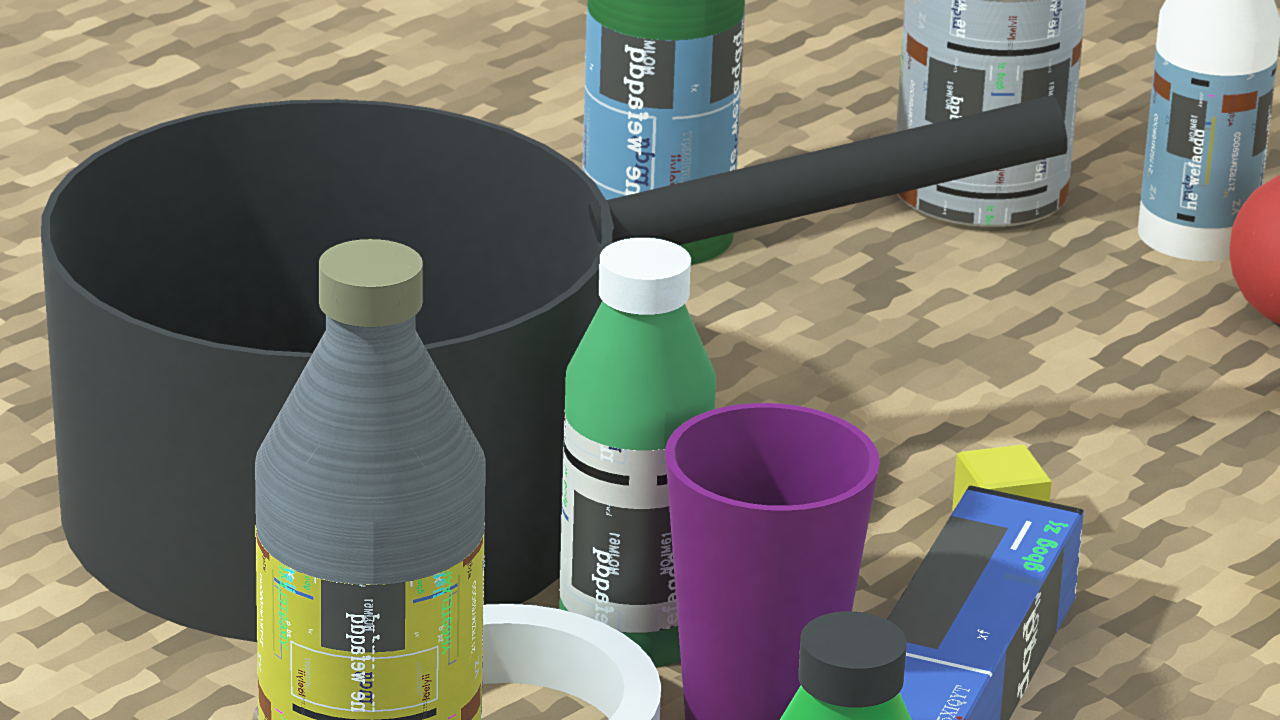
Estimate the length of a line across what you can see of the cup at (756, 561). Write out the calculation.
True span ~ 6.1 cm
Edges: (674, 568), (862, 554)
Span in pixels = sqrt((862 - 674)**2 + (568 - 554)**2) = 189 px
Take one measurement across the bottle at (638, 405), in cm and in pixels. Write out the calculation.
True span ~ 13.8 cm
Edges: (625, 634), (649, 238)
Span in pixels = sqrt((649 - 625)**2 + (634 - 238)**2) = 397 px
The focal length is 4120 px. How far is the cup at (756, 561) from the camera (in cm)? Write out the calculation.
Depth = focal length * true span / span in pixels = 4120 * 6.1 / 189 = 133.0 cm
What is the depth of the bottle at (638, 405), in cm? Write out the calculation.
Depth = focal length * true span / span in pixels = 4120 * 13.8 / 397 = 143.2 cm
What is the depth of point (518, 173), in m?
1.515
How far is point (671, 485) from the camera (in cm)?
132.7
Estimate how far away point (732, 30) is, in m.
1.636
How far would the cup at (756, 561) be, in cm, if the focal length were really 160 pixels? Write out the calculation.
Depth = focal length * true span / span in pixels = 160 * 6.1 / 189 = 5.2 cm
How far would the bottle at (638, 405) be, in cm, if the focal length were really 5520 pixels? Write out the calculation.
Depth = focal length * true span / span in pixels = 5520 * 13.8 / 397 = 191.9 cm
